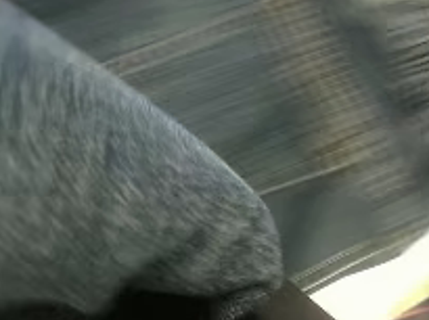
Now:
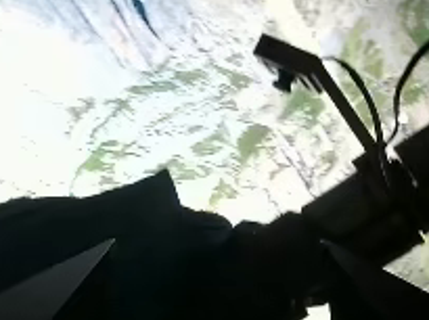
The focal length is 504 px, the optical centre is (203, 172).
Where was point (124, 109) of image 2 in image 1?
out of view
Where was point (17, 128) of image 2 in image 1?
out of view
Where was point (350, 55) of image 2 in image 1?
out of view
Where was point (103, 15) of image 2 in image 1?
out of view
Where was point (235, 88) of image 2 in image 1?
out of view
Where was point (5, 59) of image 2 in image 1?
out of view
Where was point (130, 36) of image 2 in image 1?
out of view
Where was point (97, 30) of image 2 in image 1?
out of view
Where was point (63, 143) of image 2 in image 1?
out of view
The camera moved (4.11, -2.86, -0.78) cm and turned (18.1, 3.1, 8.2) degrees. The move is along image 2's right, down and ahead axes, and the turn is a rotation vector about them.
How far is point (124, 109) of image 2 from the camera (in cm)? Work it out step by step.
Match in image 1: out of view, so can't triangulate
Estimated depth ~ 44.4 cm
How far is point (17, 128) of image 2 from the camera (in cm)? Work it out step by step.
Match in image 1: out of view, so can't triangulate
Estimated depth ~ 39.5 cm
